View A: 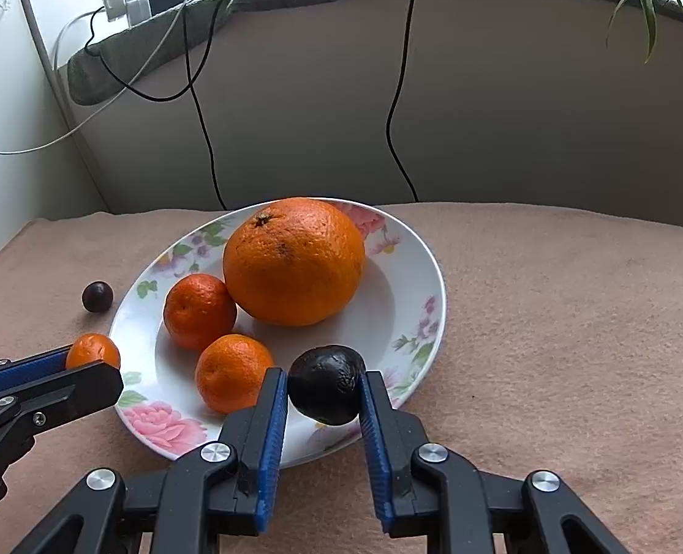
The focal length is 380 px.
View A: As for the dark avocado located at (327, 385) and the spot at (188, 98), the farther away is the spot at (188, 98).
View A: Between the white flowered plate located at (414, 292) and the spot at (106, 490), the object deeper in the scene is the white flowered plate located at (414, 292).
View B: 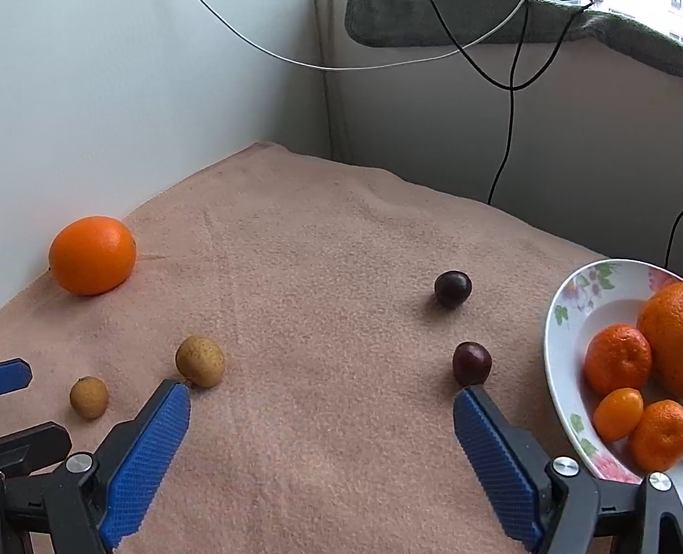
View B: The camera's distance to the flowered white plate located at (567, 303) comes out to 0.189 meters.
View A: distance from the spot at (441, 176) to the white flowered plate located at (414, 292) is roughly 0.254 meters
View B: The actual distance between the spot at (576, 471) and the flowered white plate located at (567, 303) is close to 0.148 meters.
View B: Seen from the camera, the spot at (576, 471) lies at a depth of 0.065 meters.
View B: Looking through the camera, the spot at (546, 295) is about 0.231 meters away.
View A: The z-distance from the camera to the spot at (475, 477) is 0.069 meters.
